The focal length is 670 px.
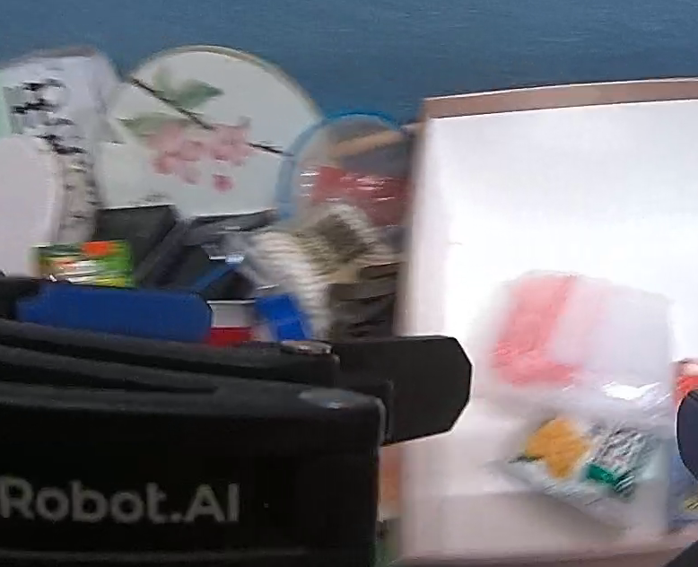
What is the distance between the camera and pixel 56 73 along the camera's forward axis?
17.99 inches

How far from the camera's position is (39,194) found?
0.427 meters

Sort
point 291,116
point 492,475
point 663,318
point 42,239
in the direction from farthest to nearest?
point 291,116
point 42,239
point 663,318
point 492,475

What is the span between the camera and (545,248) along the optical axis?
0.445m

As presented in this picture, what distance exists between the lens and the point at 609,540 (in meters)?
0.279

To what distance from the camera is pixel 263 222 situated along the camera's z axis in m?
0.461

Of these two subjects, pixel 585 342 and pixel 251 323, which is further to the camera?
pixel 251 323

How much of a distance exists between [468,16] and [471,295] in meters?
0.181

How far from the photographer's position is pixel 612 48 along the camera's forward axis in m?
0.391

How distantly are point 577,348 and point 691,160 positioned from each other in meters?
0.175

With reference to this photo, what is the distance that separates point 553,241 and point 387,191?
121 millimetres

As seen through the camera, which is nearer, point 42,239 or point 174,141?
point 42,239

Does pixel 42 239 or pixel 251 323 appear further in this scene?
pixel 42 239

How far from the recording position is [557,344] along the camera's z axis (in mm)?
331

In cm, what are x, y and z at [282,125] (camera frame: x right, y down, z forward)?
(-4.8, -10.8, 45.5)

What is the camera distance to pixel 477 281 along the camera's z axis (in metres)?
0.434

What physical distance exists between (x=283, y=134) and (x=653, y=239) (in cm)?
26.9

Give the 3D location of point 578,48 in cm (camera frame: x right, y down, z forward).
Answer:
(14.5, -15.2, 39.6)

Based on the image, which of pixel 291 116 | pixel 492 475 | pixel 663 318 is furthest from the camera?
pixel 291 116

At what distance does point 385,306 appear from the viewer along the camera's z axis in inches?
14.10

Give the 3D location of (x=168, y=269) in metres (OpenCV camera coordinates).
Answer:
(-0.124, -0.008, 0.445)

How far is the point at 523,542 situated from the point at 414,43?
30.9 cm

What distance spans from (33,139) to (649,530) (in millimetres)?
478
